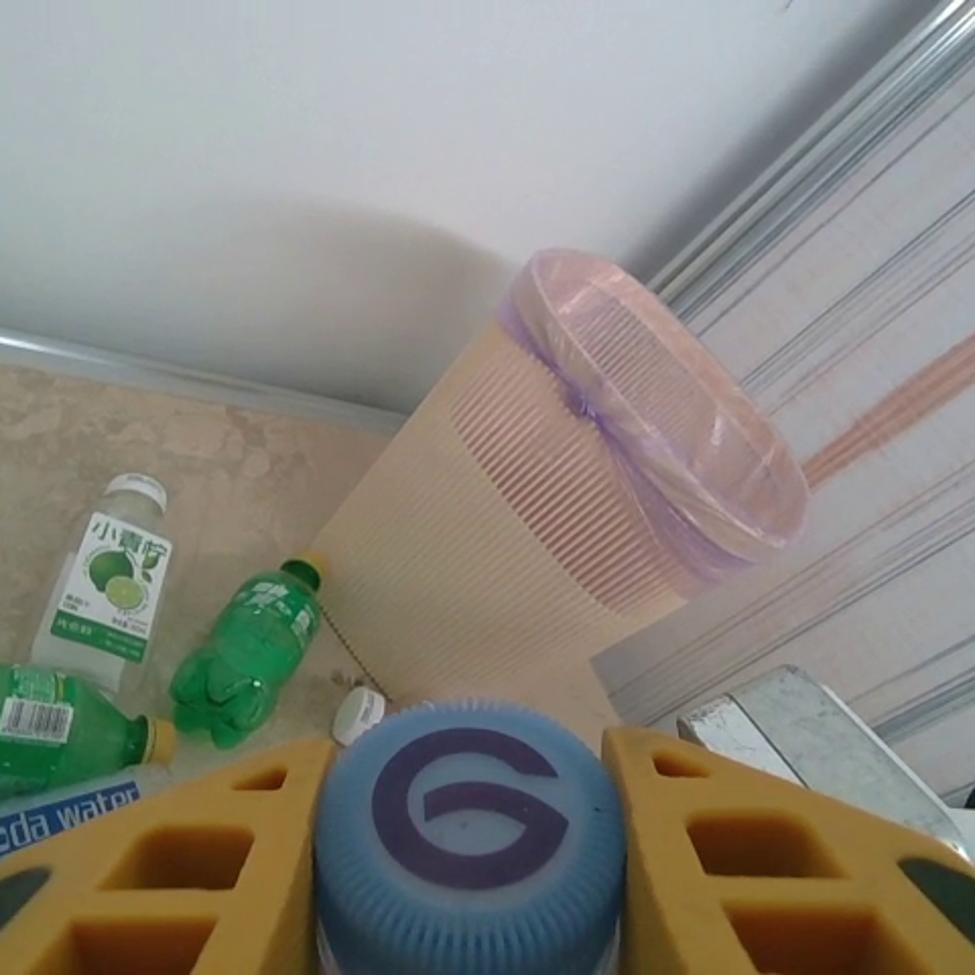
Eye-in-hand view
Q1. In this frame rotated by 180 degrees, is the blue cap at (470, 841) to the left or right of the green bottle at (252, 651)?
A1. left

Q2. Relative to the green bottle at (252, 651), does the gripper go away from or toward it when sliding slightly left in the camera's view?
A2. toward

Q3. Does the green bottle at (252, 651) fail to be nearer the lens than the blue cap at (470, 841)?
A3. yes

